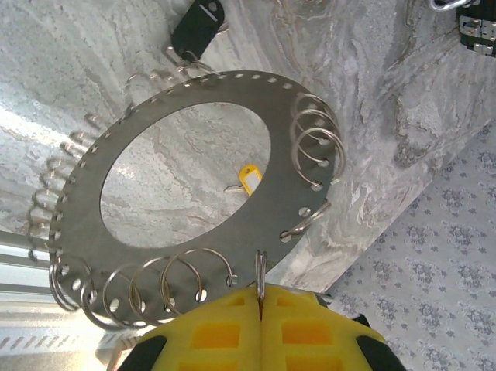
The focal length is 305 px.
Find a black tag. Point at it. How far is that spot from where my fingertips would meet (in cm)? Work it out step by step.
Where the fingertips would meet: pixel (256, 299), depth: about 9.3 cm
Black tag: pixel (197, 23), depth: about 20.1 cm
Forward = object depth - fingertip depth = 20.1 - 9.3 = 10.8 cm
Right of the fingertips: about -3.7 cm
Down from the fingertips: about -14.4 cm
Total distance = sqrt(forward^2 + right^2 + down^2) = sqrt(10.8^2 + (-3.7)^2 + (-14.4)^2) = 18.4 cm
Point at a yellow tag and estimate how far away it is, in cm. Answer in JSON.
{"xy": [247, 179], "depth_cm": 32.1}
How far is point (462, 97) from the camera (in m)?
0.488
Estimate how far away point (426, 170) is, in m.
0.589
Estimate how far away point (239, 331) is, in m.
0.066
